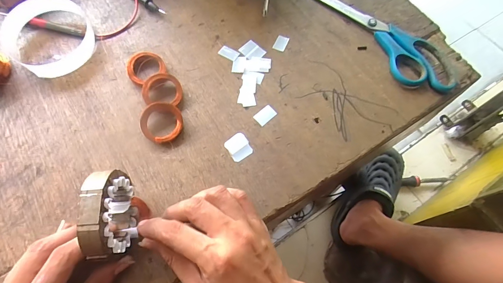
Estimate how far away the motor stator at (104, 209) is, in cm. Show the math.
Edges: (105, 170), (105, 258)
Physical span ≈ 7.4 cm
Span in the image = 258 - 170 = 88 px
Focal length ≈ 300 px
Distance from the camera = focal length * physical span / span in the image = 300 * 7.4 / 88 = 25.2 cm
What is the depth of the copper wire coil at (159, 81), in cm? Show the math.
Edges: (141, 90), (182, 90)
Physical span ≈ 4.8 cm
Span in the image = 182 - 141 = 41 px
Distance from the camera = focal length * physical span / span in the image = 300 * 4.8 / 41 = 35.1 cm
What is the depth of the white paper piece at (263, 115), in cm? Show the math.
Edges: (256, 122), (273, 108)
Physical span ≈ 2.5 cm
Span in the image = sqrt((273 - 256)^2 + (122 - 108)^2) = 22 px
Distance from the camera = focal length * physical span / span in the image = 300 * 2.5 / 22 = 34.1 cm
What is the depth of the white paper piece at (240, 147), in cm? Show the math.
Edges: (231, 137), (245, 158)
Physical span ≈ 2.8 cm
Span in the image = sqrt((245 - 231)^2 + (158 - 137)^2) = 25 px
Distance from the camera = focal length * physical span / span in the image = 300 * 2.8 / 25 = 33.6 cm
